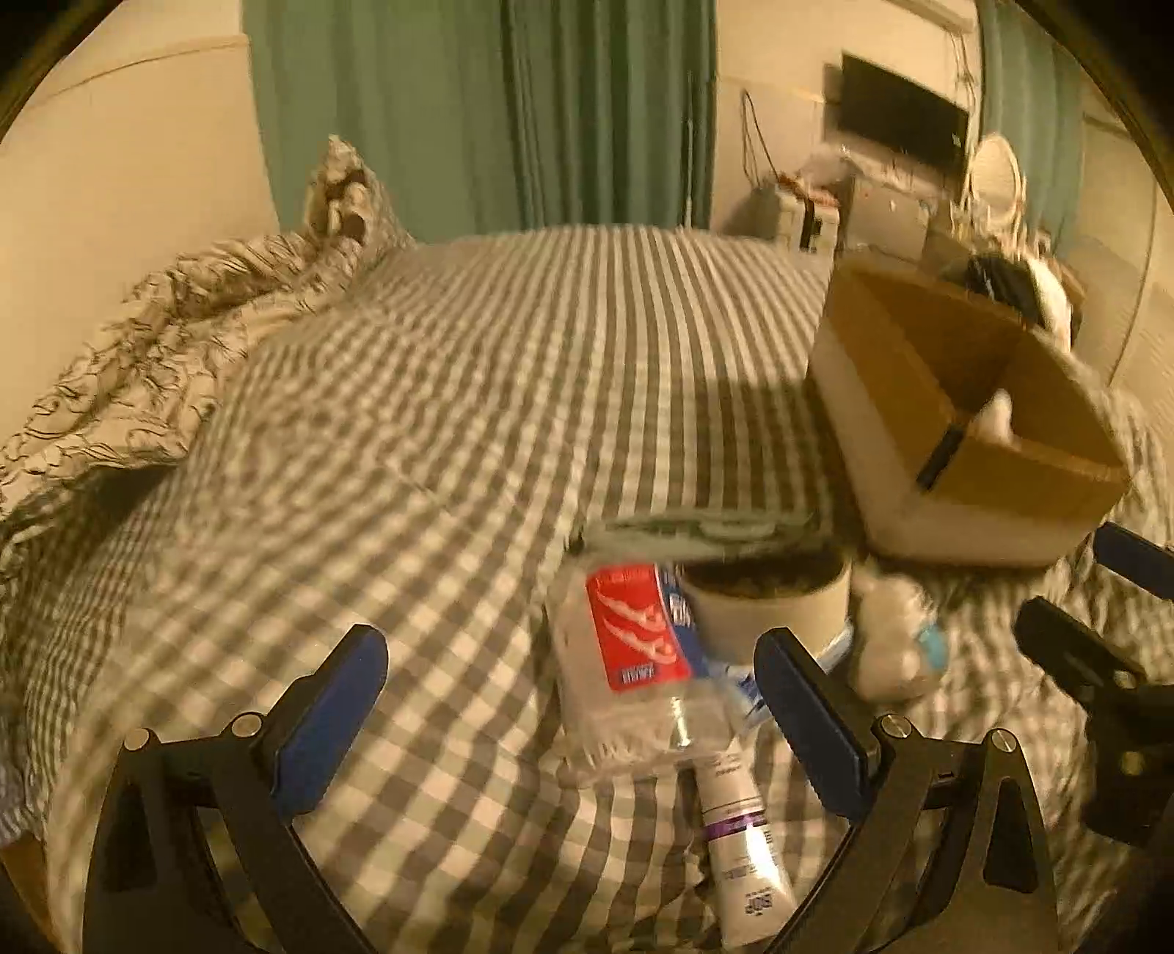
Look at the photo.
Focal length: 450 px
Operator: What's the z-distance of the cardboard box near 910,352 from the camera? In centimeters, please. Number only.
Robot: 16.8
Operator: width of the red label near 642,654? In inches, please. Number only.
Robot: 1.1
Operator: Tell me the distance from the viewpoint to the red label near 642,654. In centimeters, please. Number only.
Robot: 15.2
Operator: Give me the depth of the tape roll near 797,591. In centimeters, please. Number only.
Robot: 17.0
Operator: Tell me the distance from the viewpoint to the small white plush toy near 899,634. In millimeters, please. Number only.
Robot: 157
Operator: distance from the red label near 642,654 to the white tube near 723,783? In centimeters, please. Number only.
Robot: 7.3
